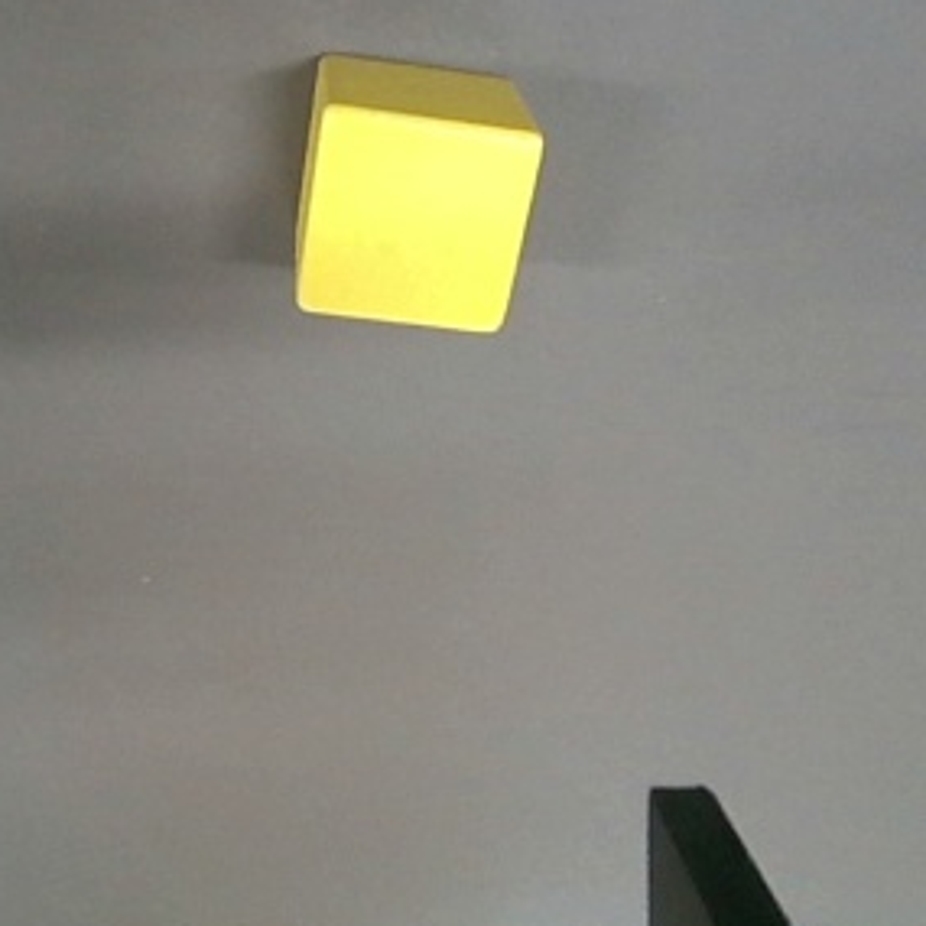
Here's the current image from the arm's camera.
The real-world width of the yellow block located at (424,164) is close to 2 inches.
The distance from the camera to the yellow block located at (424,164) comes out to 11 inches.
